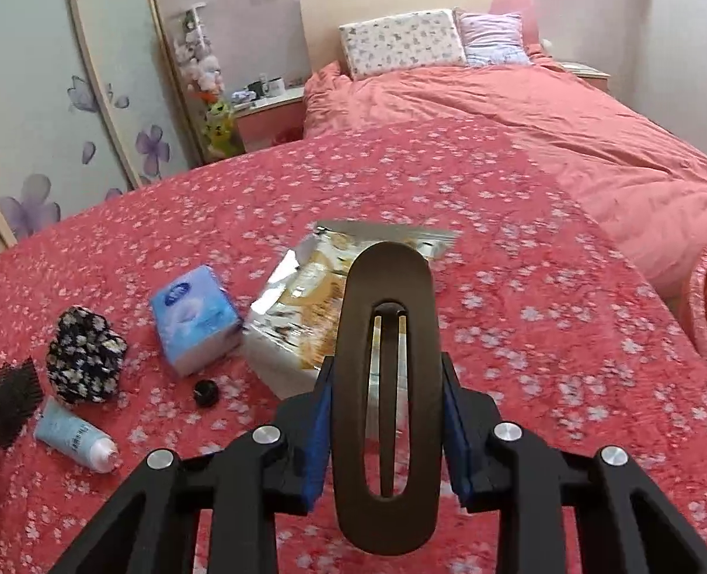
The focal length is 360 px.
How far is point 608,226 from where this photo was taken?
561mm

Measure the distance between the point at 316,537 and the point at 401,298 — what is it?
0.11 meters

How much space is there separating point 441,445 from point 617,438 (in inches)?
4.29

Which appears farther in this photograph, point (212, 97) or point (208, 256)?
point (212, 97)

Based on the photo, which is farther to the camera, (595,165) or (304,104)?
(304,104)

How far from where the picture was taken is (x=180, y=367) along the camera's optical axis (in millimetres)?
189

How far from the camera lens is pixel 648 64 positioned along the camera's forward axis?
1.63 m

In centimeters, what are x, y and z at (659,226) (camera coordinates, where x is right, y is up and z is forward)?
(62.9, 12.4, 53.7)

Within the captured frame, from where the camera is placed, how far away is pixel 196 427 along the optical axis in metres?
0.17

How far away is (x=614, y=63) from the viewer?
5.930 ft

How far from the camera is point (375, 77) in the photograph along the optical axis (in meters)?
1.63

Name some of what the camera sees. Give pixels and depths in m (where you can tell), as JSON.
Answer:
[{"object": "small black cap", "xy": [207, 391], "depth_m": 0.179}, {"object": "red flower-print bedspread", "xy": [535, 363], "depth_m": 0.163}, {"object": "light blue tissue pack", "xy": [195, 320], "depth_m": 0.201}, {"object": "crinkled silver-and-gold foil snack wrapper", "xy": [307, 317], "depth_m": 0.179}, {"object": "pale blue squeeze tube", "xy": [74, 436]}]

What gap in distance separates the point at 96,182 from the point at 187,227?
51.72 inches

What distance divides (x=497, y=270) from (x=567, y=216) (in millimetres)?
91

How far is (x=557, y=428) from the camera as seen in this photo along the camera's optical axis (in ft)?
0.45

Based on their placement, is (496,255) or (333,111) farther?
(333,111)

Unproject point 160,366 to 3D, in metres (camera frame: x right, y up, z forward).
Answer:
(-0.125, -0.051, 0.204)

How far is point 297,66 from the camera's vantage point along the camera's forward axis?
187.3 centimetres
